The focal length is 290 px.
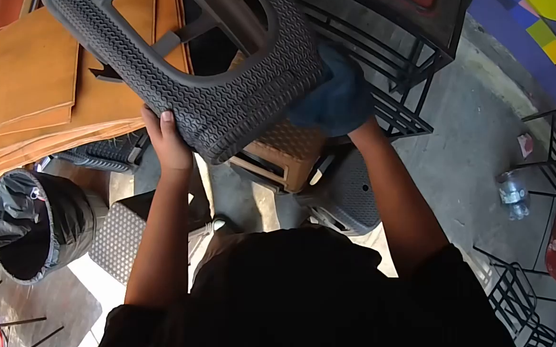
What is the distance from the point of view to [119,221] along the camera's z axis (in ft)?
3.22

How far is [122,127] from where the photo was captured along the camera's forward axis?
72.5cm

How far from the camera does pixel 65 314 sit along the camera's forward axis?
1476mm

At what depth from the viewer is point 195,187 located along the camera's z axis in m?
1.64

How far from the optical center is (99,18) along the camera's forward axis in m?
0.35

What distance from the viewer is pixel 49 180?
1013 millimetres

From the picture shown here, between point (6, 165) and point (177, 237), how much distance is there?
0.76 meters

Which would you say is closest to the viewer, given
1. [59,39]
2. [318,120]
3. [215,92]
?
[215,92]

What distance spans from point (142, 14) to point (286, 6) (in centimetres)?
50.1

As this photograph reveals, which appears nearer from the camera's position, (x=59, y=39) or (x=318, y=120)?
(x=318, y=120)

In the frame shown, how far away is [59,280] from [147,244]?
5.799 feet

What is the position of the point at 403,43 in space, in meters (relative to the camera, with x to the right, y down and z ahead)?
(0.803, -0.810, 1.575)

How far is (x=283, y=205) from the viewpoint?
1728mm

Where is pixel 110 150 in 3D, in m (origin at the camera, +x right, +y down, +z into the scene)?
(-0.779, -0.124, 1.209)

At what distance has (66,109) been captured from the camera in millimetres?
613

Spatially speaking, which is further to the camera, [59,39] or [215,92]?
[59,39]

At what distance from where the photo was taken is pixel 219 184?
1.62 m

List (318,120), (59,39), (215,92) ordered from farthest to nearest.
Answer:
(59,39), (318,120), (215,92)

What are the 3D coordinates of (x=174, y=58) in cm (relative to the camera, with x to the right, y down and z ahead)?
(-25.1, -29.7, 66.8)

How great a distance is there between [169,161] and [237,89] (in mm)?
155

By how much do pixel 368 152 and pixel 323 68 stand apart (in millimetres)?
148

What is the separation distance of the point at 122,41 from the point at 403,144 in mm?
1613
